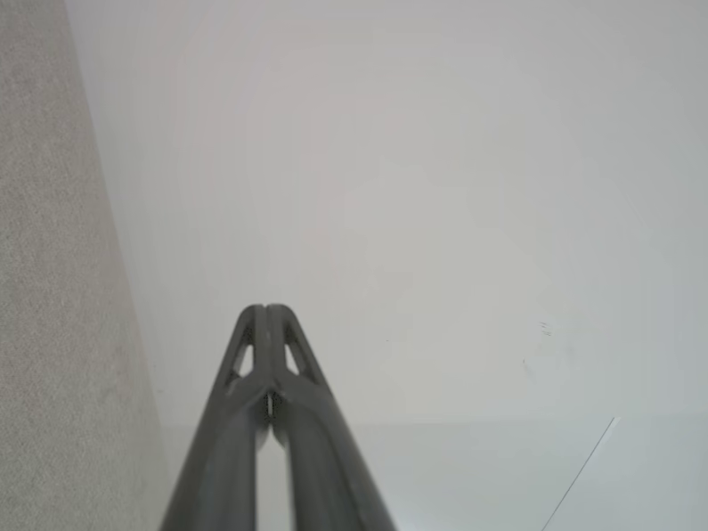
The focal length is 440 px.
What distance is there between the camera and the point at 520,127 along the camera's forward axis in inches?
20.67

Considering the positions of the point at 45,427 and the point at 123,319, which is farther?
the point at 123,319

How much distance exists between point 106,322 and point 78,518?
0.128 meters

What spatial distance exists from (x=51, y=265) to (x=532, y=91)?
0.499m

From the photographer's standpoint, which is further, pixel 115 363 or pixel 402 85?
pixel 402 85

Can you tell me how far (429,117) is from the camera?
500 millimetres

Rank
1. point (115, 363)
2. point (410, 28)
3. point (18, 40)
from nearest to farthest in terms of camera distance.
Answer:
point (18, 40) < point (115, 363) < point (410, 28)

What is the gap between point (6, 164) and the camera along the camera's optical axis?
0.191m

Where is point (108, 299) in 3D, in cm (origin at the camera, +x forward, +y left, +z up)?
(30.0, 18.2, -2.6)

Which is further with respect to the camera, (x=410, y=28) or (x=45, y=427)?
(x=410, y=28)

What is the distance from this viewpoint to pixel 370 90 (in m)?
0.474

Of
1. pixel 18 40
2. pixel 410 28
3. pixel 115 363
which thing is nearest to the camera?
pixel 18 40

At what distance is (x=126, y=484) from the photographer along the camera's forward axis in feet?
1.080

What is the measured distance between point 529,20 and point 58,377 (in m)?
0.529

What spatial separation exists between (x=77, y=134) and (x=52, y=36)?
2.46 inches

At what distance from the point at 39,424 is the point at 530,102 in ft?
1.774

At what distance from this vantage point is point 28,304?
0.206 m

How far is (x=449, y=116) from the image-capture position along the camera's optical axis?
1.651 ft

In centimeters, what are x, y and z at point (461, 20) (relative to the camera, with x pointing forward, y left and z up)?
(45.9, -10.9, 25.0)

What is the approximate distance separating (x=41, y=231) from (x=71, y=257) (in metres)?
0.035

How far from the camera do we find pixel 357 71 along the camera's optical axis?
0.462m

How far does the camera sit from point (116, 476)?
31.1cm

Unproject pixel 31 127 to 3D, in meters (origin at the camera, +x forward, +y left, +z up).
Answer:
(0.213, 0.180, 0.078)
